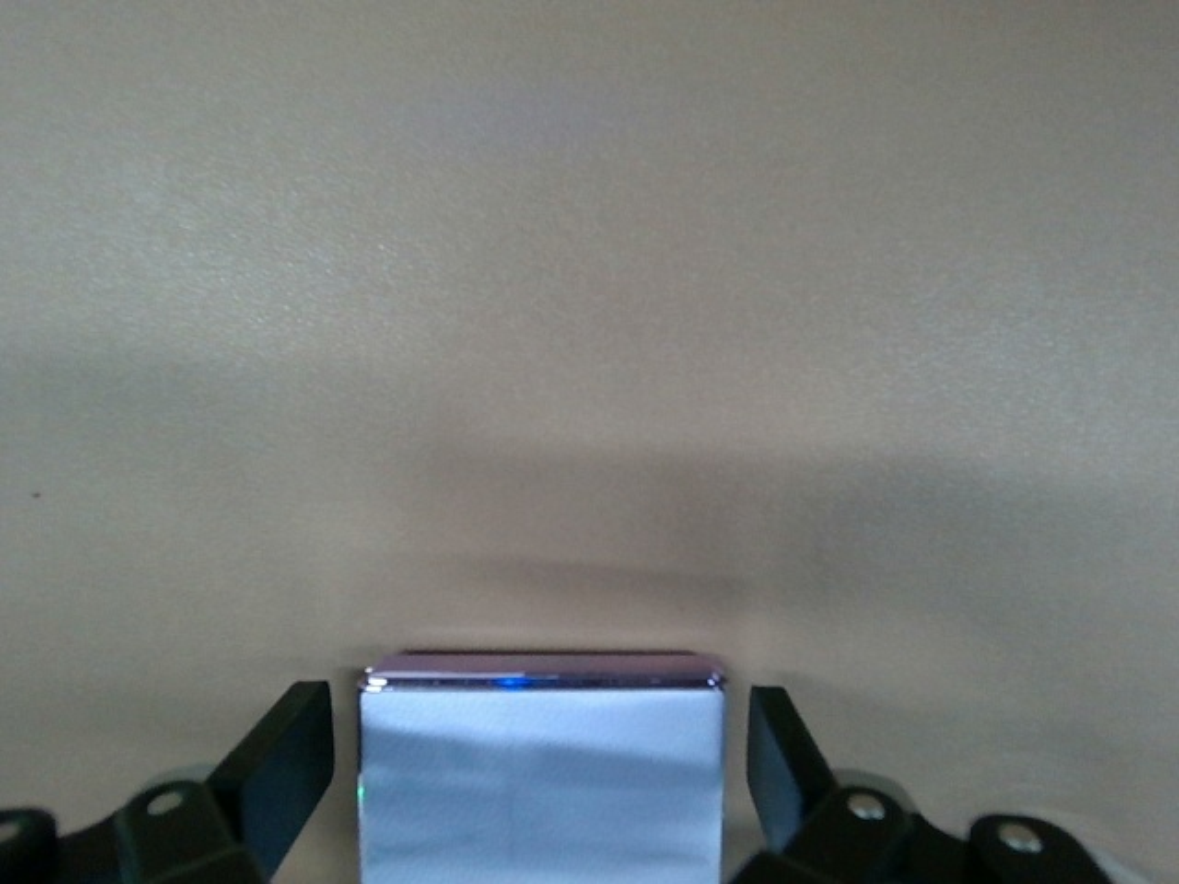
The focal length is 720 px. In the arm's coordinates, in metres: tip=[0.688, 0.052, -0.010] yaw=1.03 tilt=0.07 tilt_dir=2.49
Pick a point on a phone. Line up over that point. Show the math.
Phone: at (540, 783)
Spot straight below the gripper: (547, 704)
Gap right in the image ≈ 0.000 m
Gap up in the image ≈ -0.006 m
Image right, in the arm's axes = (cos(yaw), sin(yaw)) = (cos(1.03), sin(1.03)) = (0.515, 0.857)
Image up, in the arm's axes = (-sin(yaw), cos(yaw)) = (-0.857, 0.515)
Move = gap right × image right + gap up × image up = 0.000 × (0.515, 0.857) + (-0.006) × (-0.857, 0.515) = (0.005, -0.003) m
Target = tip + move = (0.688, 0.052) + (0.005, -0.003) = (0.693, 0.049) m
Distance to move = √(0.005² + (-0.003)²) = 0.006 m
Lined up before the move (within 0.02 m)? 0.006 < 0.02, so yes
